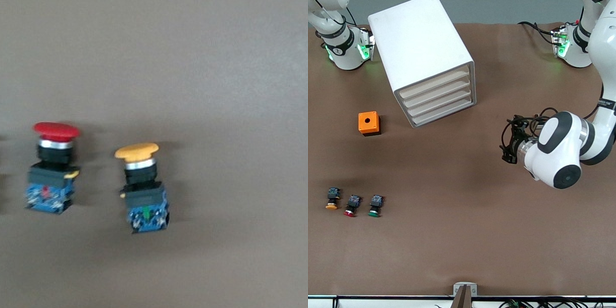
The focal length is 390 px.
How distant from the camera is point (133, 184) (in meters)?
0.360

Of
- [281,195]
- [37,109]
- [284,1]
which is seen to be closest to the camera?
[284,1]

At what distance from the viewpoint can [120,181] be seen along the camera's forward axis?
1.271 feet

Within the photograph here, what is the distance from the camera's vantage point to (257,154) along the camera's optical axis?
36.4cm

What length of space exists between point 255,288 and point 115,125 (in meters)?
0.213

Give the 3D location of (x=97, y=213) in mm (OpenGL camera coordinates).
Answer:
(-54, -59, -395)

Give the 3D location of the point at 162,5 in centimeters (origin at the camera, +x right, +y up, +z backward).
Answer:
(0.8, 13.2, -36.0)

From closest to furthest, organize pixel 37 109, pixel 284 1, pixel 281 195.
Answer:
pixel 284 1
pixel 281 195
pixel 37 109

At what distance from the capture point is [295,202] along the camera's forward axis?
364 millimetres

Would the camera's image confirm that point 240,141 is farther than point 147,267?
No

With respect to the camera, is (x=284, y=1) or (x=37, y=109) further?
(x=37, y=109)

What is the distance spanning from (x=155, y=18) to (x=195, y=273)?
0.246 metres

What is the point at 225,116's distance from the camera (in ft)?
1.196

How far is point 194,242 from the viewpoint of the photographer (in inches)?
15.11

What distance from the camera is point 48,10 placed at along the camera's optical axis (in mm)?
376

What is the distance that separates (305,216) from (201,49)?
0.188 m

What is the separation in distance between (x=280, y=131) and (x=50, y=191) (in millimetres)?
217

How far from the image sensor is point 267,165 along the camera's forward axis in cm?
36.4

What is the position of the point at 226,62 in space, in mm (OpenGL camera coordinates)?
(67, 83, -358)

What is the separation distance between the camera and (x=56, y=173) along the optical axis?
0.364 metres

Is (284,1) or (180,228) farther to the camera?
(180,228)

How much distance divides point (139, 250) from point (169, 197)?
6.2 cm

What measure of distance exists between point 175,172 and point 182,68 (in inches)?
3.80
